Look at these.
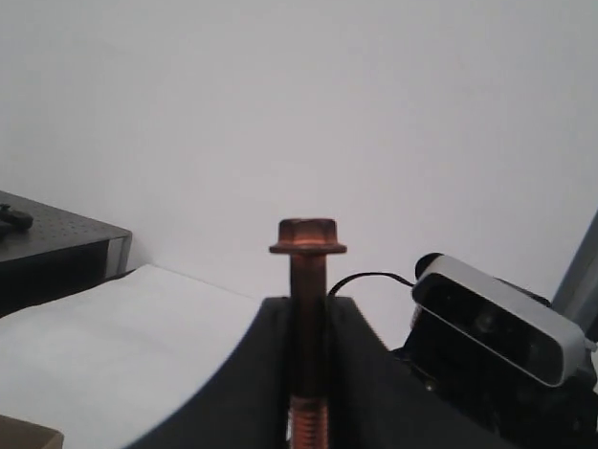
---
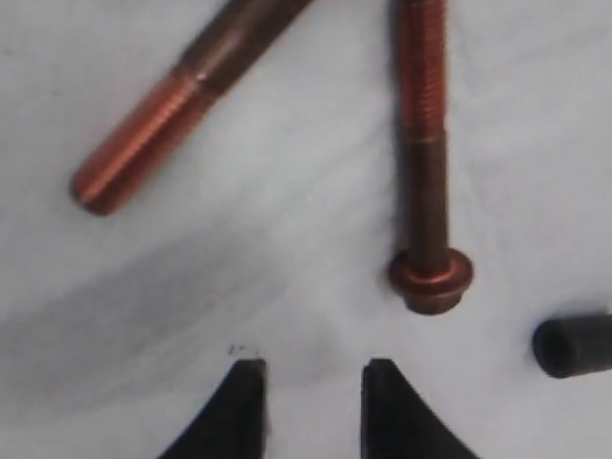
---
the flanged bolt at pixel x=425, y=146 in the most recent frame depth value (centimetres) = 11.6
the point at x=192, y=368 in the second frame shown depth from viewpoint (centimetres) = 13.6
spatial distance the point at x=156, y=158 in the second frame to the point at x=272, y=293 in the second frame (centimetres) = 4.9
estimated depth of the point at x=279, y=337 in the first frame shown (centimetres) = 9.5
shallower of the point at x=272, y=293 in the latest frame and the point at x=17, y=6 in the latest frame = point at x=17, y=6 in the latest frame
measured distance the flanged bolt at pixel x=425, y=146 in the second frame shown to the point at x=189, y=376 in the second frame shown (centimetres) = 7.7
